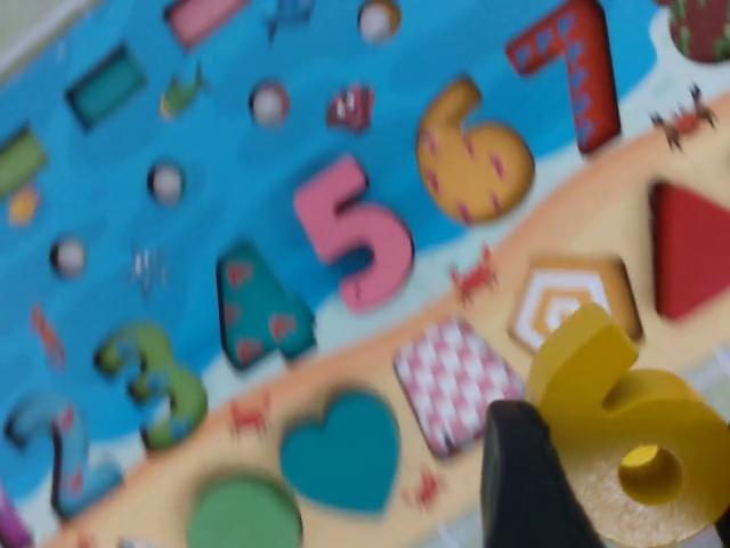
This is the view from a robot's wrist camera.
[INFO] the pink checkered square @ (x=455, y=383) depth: 20.9 centimeters
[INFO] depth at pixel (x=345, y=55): 20.4 centimeters
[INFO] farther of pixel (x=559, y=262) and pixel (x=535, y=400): pixel (x=559, y=262)
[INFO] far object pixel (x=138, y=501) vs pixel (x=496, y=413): pixel (x=138, y=501)
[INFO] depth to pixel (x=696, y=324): 19.9 centimeters
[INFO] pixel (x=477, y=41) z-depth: 20.0 centimeters
